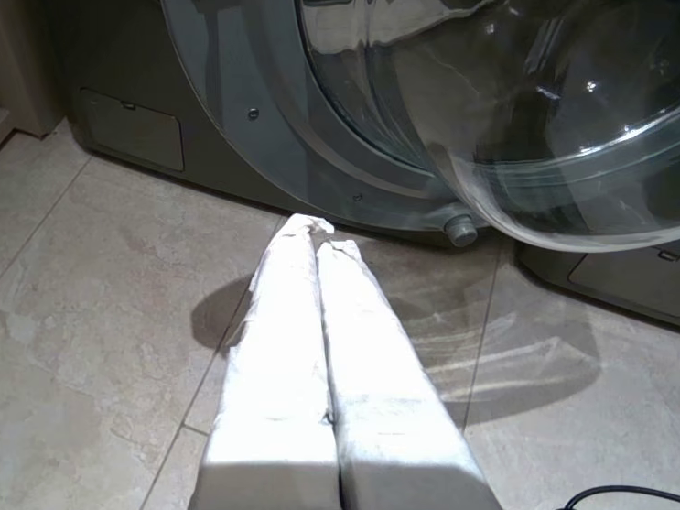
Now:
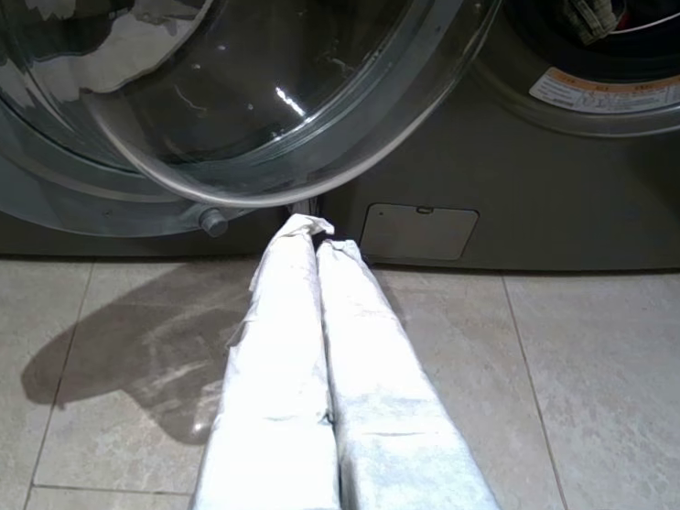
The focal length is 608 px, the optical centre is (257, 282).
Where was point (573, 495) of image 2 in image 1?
out of view
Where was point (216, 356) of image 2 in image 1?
hidden
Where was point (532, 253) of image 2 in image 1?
out of view
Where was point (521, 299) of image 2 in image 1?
out of view
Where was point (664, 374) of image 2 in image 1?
out of view
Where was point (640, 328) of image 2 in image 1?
out of view
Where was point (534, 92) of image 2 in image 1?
out of view
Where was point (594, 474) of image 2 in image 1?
out of view
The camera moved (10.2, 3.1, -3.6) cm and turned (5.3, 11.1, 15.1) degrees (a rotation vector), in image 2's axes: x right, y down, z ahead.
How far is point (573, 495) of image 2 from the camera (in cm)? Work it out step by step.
Same point in image 1: out of view, so can't triangulate
Depth ~ 75.9 cm
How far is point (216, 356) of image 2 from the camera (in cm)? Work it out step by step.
Same point in image 1: hidden, so can't triangulate
Depth ~ 87.6 cm
